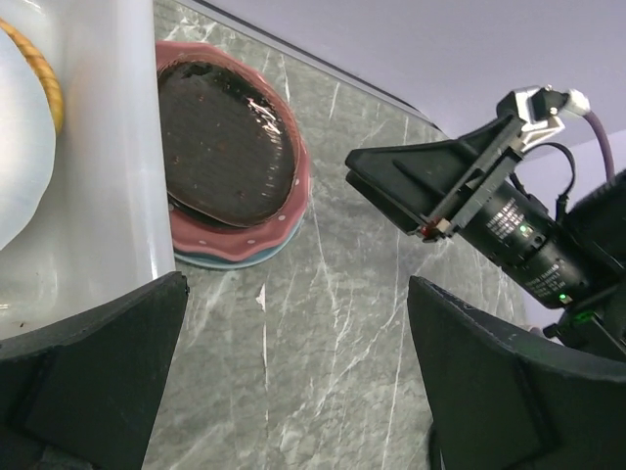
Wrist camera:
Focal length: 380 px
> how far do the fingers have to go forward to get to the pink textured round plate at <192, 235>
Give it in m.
0.114
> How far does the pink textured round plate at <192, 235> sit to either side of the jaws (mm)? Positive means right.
-91
